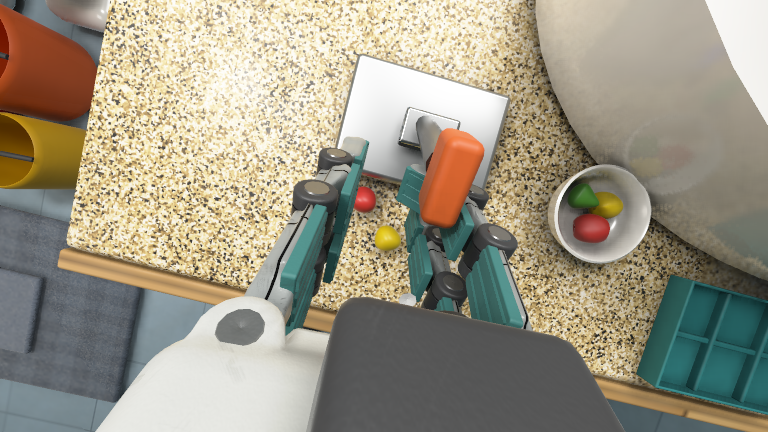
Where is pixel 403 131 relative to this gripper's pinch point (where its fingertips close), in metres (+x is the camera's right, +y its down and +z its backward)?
(0.014, -0.062, -0.079)

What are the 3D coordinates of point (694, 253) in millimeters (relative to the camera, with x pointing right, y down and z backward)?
(314, 38, -287)

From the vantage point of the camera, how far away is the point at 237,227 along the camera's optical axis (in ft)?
0.89

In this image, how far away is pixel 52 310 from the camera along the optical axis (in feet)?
3.71

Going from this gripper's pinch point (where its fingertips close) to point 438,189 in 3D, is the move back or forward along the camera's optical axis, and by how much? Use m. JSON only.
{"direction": "back", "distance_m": 0.050}

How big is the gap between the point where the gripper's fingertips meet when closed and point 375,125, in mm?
120

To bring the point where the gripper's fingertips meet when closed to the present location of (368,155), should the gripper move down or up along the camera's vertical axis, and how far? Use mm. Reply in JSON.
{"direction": "up", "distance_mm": 46}

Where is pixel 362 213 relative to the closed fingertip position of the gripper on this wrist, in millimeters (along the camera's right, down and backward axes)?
(-22, 4, -124)

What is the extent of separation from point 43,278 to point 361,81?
1620mm

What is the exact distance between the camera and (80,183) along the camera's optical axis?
0.26 meters

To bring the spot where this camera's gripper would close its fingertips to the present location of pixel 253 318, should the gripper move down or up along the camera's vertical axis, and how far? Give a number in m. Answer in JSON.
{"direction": "down", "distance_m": 0.025}

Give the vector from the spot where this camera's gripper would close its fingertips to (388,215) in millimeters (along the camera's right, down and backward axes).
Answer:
(3, 6, -125)

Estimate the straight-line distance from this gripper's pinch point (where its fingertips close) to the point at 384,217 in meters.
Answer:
0.12

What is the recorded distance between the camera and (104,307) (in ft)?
3.73

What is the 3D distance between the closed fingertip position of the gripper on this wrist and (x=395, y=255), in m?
0.14

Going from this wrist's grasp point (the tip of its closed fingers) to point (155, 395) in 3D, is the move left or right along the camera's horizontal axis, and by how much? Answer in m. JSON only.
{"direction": "left", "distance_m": 0.032}

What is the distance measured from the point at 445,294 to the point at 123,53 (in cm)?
34.3

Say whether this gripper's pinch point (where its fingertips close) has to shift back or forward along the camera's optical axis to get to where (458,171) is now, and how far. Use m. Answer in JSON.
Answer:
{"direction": "back", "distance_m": 0.054}

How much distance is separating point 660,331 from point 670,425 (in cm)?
109.5

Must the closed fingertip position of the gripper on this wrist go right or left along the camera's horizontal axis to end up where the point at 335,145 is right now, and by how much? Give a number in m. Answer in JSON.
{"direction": "left", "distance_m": 0.044}
